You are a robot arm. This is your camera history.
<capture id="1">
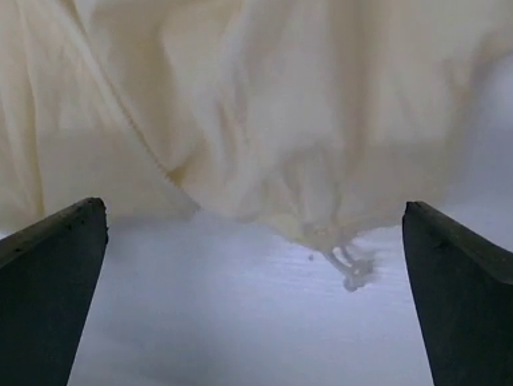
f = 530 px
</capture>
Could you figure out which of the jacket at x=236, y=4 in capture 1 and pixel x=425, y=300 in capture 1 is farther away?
The jacket at x=236, y=4 in capture 1.
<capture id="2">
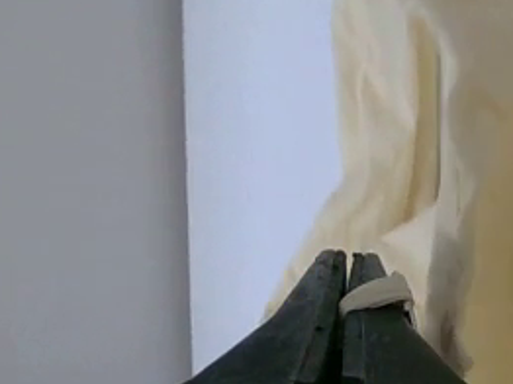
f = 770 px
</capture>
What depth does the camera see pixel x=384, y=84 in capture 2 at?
16.6 inches.
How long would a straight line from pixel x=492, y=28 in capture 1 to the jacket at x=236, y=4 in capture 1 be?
4.4 inches.
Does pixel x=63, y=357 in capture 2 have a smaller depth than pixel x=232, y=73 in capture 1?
No.
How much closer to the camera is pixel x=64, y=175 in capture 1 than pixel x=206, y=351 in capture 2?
19.5 inches.
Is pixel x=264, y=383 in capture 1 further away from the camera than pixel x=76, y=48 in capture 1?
Yes.
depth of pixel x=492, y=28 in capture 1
8.5 inches.
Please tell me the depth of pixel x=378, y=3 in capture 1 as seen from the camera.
8.3 inches.
